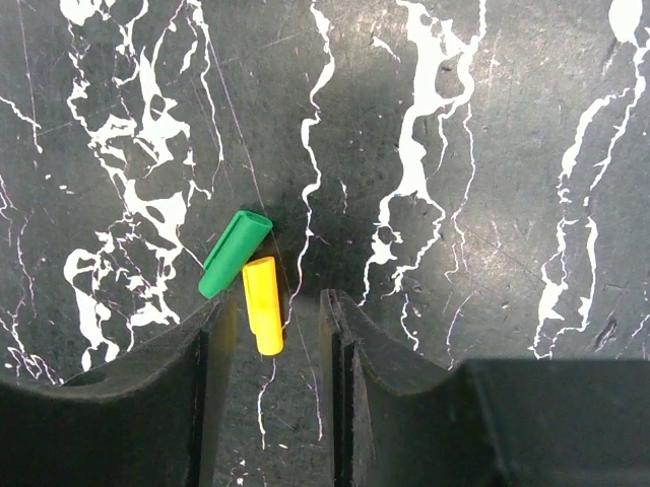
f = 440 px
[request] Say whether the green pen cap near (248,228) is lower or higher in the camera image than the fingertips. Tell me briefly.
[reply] The green pen cap near (248,228) is higher in the camera image.
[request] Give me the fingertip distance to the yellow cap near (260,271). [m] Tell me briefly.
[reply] 0.027 metres, roughly.
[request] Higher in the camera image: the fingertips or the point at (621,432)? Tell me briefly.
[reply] In the camera image, the fingertips appear higher than the point at (621,432).
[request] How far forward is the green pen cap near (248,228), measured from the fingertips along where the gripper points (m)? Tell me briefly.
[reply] 0.030 metres or so.
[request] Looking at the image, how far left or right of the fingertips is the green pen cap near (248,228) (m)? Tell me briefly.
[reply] About 0.011 metres to the left.
